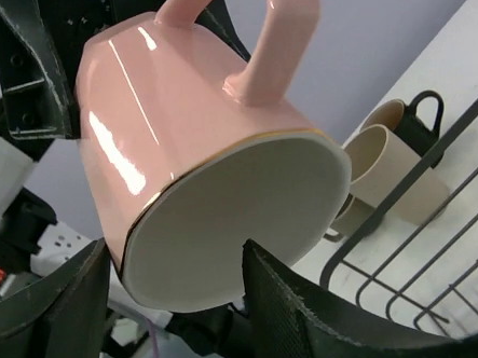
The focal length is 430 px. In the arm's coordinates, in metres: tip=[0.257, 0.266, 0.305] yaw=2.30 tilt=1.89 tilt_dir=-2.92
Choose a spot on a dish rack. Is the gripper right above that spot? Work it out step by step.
Dish rack: at (459, 293)
Where the gripper would land: (175, 237)
Error right in the picture ~ 0.029 m
Error up in the picture ~ 0.191 m, after correcting for the viewing angle (in raw pixels, the point is below the landing spot)
Picture right, in the arm's axes = (cos(yaw), sin(yaw)) = (cos(2.30), sin(2.30)) = (-0.666, 0.746)
Picture up, in the arm's axes = (-sin(yaw), cos(yaw)) = (-0.746, -0.666)
Move = error right * picture right + error up * picture up = 0.029 * (-0.666, 0.746) + 0.191 * (-0.746, -0.666) = (-0.162, -0.106) m
Goal = tip + move = (0.257, 0.266) + (-0.162, -0.106) = (0.095, 0.160) m
Length of the move = sqrt((-0.162)**2 + (-0.106)**2) = 0.194 m
Lined up (within 0.02 m)? 0.194 >= 0.02, so no
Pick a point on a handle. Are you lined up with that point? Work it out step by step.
Handle: at (291, 18)
Where the gripper would land: (175, 237)
Error right in the picture ~ 0.074 m
Error up in the picture ~ -0.026 m, after correcting for the viewing angle (in raw pixels, the point is above the landing spot)
Picture right, in the arm's axes = (cos(yaw), sin(yaw)) = (cos(2.30), sin(2.30)) = (-0.666, 0.746)
Picture up, in the arm's axes = (-sin(yaw), cos(yaw)) = (-0.746, -0.666)
Move = error right * picture right + error up * picture up = 0.074 * (-0.666, 0.746) + (-0.026) * (-0.746, -0.666) = (-0.030, 0.073) m
Goal = tip + move = (0.257, 0.266) + (-0.030, 0.073) = (0.227, 0.339) m
Length of the move = sqrt((-0.030)**2 + 0.073**2) = 0.079 m
Lined up (within 0.02 m)? 0.079 >= 0.02, so no
